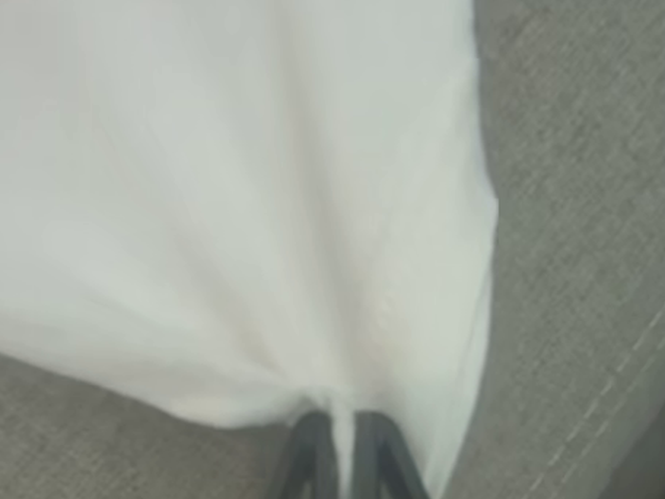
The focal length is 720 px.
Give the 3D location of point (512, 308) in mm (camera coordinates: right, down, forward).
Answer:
(38, 13, 151)

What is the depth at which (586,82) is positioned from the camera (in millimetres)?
172

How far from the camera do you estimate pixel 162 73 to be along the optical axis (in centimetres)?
12.7

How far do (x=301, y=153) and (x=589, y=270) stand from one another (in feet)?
0.24

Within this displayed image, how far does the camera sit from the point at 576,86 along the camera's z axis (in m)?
0.17

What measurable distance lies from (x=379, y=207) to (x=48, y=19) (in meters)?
0.06

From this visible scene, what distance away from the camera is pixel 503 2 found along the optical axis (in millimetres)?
170

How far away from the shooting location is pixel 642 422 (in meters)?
0.15

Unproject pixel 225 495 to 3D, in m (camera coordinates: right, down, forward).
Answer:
(-0.019, 0.043, 0.122)

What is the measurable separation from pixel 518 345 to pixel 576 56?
7.0 centimetres

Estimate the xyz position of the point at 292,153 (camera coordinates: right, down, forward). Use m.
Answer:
(-0.007, -0.015, 0.124)

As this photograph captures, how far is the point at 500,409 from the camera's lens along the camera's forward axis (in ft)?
0.47

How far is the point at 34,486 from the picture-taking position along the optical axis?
0.12 meters

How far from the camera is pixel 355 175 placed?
0.403 feet

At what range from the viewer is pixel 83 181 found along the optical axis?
4.76 inches
